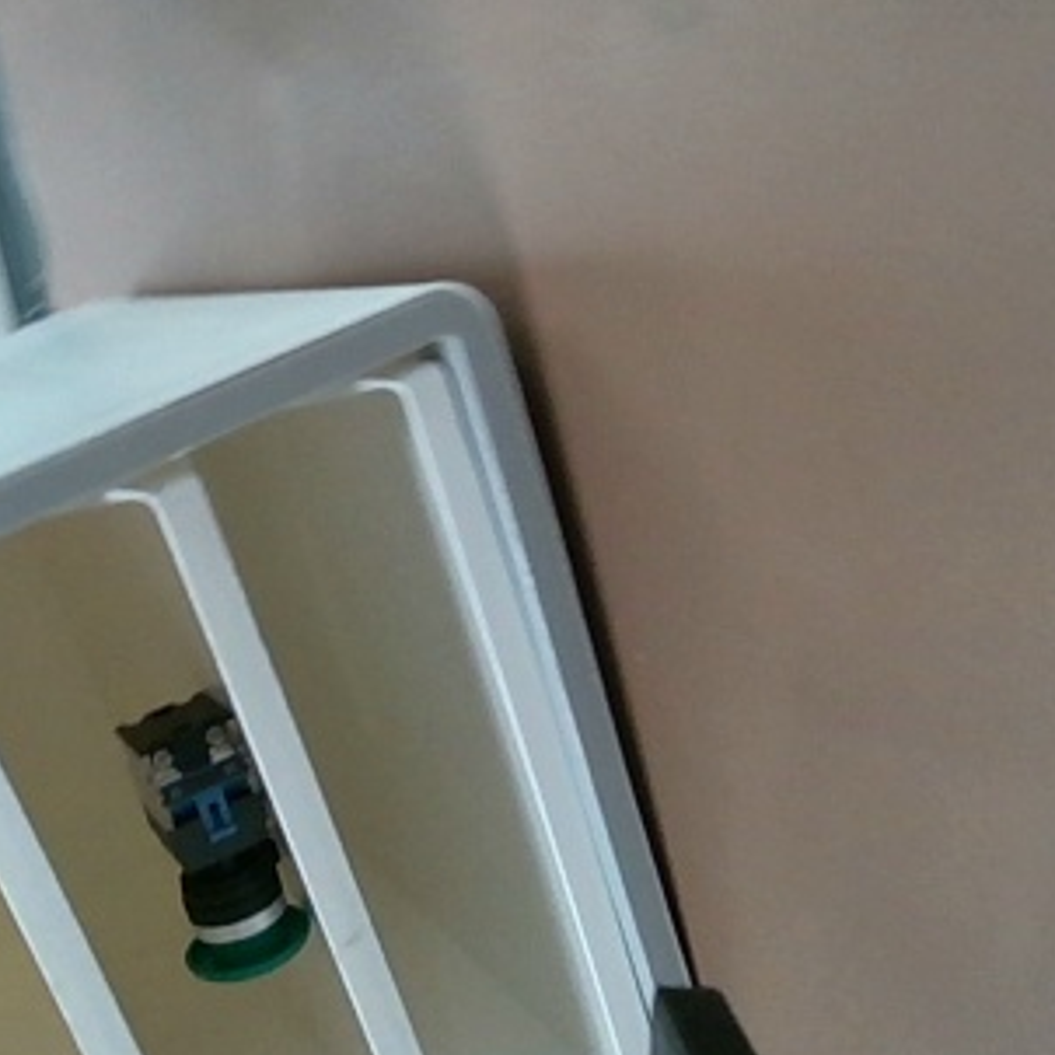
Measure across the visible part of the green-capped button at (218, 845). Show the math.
Actual size ≈ 8.1 cm
Endpoints: (176, 704), (258, 975)
Size in pixels = √((258 - 176)² + (975 - 704)²) = 283 px
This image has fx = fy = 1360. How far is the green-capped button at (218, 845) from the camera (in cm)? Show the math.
Depth = focal length × actual size / size in pixels = 1360 × 8.1 / 283 = 38.9 cm
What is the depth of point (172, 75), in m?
0.469
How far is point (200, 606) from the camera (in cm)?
31.1
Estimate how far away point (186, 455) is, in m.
0.305
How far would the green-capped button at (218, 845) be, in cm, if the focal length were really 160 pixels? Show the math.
Depth = focal length × actual size / size in pixels = 160 × 8.1 / 283 = 4.6 cm
